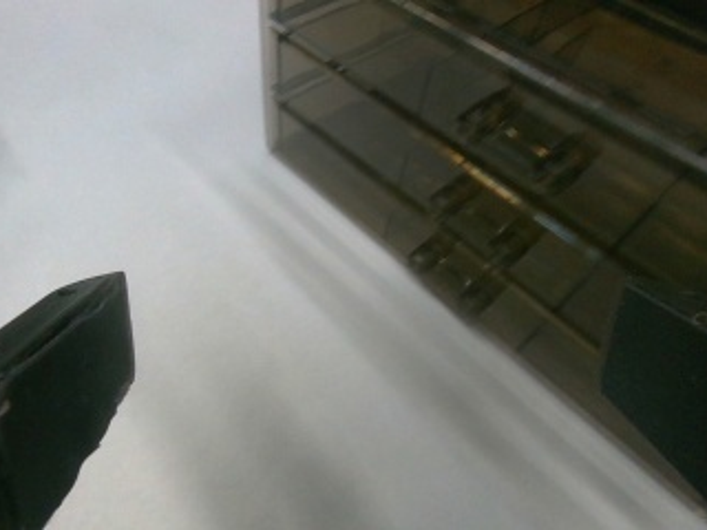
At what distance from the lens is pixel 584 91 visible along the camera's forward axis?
123 millimetres

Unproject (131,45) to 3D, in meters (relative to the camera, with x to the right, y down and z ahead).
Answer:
(-0.135, -0.134, 0.281)

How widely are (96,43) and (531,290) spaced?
0.927 feet

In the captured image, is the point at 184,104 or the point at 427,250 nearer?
the point at 427,250

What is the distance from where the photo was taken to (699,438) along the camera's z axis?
0.249 ft

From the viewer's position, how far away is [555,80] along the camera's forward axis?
126 millimetres

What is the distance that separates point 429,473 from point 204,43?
0.268m

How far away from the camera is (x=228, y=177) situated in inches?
9.01

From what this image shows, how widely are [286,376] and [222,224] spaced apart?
7.8 cm

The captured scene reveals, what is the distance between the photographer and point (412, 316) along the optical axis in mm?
198

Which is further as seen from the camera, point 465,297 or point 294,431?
point 465,297

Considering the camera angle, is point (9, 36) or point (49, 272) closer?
point (49, 272)

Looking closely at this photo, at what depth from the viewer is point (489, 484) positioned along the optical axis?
165 millimetres

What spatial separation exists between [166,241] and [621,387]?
0.177m

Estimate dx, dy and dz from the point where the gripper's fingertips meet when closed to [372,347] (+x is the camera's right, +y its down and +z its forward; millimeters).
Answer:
(7, 24, 75)

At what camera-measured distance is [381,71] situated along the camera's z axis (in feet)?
0.536

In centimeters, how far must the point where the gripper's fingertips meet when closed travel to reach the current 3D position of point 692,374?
6.3

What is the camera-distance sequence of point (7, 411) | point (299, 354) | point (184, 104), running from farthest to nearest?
point (184, 104) > point (299, 354) > point (7, 411)

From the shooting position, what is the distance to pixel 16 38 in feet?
0.901

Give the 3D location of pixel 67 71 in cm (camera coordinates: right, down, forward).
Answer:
(-16.4, -11.1, 26.2)

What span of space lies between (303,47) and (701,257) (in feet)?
0.474

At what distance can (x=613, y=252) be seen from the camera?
0.139 metres

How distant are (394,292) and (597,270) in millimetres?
80

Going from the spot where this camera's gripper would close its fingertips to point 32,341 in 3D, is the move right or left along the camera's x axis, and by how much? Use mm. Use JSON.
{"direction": "left", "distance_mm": 43}

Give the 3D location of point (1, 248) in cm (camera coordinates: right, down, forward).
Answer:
(-15.2, -0.7, 19.4)

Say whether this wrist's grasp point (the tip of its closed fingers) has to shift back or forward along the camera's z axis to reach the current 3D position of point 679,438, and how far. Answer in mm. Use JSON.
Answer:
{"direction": "back", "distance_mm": 33}

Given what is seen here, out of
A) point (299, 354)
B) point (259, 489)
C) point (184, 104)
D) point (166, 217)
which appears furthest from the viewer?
point (184, 104)
